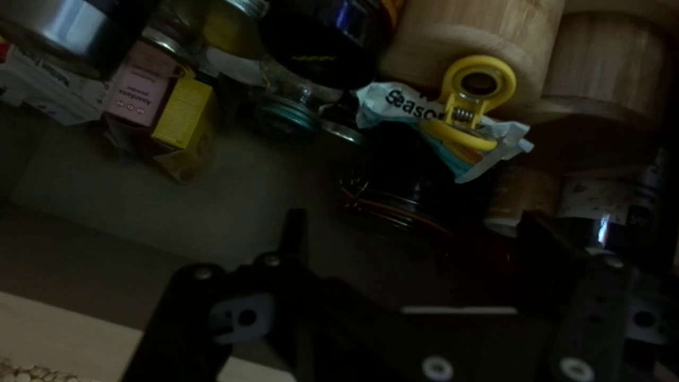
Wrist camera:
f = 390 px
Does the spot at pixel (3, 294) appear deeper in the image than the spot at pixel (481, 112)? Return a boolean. false
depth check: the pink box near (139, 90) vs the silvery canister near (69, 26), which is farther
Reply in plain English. The pink box is more distant.
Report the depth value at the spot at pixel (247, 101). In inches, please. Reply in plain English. 12.0 inches.
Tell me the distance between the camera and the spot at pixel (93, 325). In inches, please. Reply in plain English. Looks like 5.3 inches.
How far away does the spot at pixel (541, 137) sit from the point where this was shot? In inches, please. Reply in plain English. Roughly 9.7 inches from the viewpoint.
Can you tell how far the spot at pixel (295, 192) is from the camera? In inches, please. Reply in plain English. Close to 17.0 inches.
